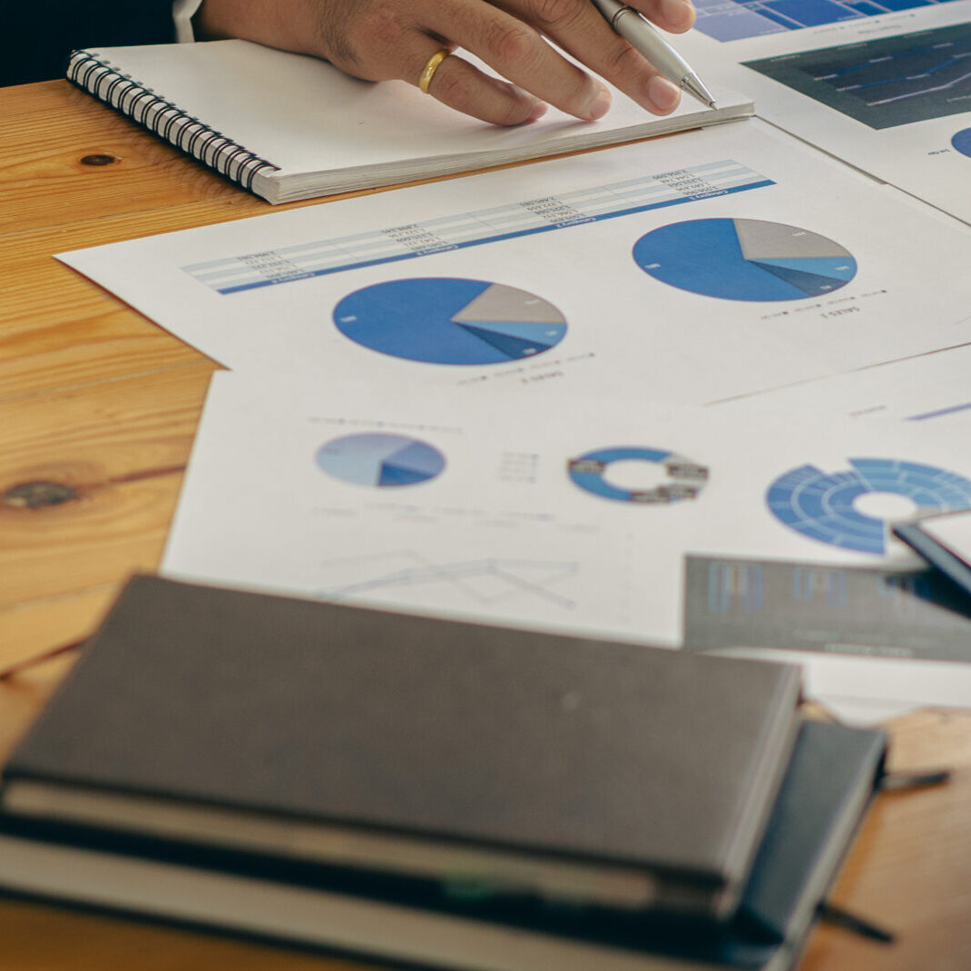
How far does the hardcover notebook near column 412, row 746 extend at its longest? Measure in cm.
=> 18.8 cm
Find the depth of the spiral notebook near column 336, row 119. Measure in cm.
=> 108.3 cm
Can you tell how far the hardcover notebook near column 412, row 746 is from the camera? Measure in cm.
=> 69.7 cm
The white paper document near column 588, row 274 — depth? Measure in cm.
=> 96.5 cm
